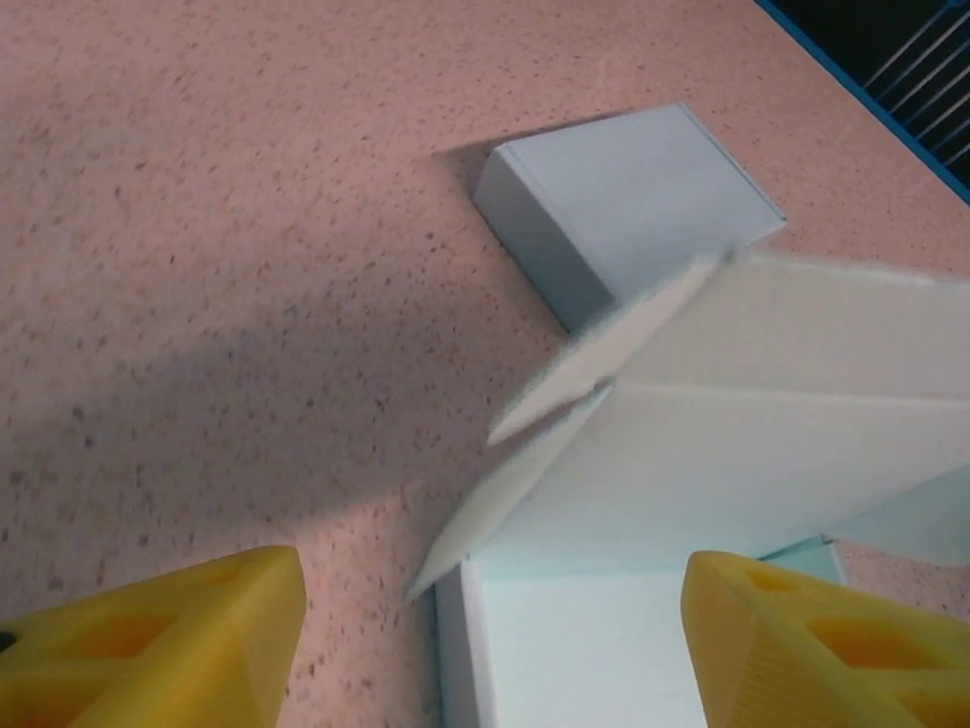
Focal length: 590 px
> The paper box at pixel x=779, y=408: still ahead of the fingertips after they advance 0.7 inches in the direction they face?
yes
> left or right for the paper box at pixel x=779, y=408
right
